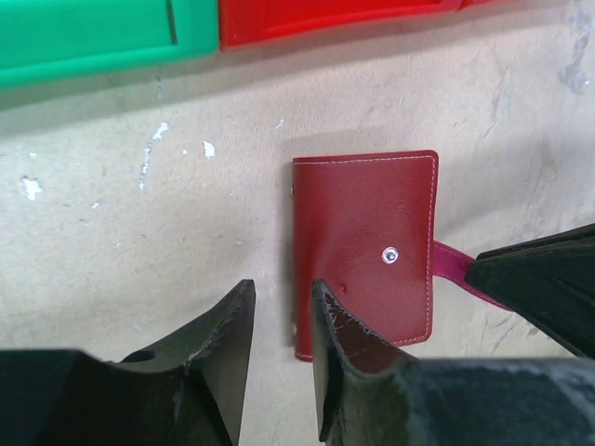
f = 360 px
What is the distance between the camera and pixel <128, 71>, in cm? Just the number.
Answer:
14.8
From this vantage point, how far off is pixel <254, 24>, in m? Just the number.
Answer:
0.129
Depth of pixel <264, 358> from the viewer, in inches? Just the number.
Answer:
7.6
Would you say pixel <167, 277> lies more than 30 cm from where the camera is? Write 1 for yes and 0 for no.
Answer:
0
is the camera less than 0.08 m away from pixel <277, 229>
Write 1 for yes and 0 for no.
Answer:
0
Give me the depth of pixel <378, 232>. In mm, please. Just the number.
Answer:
178
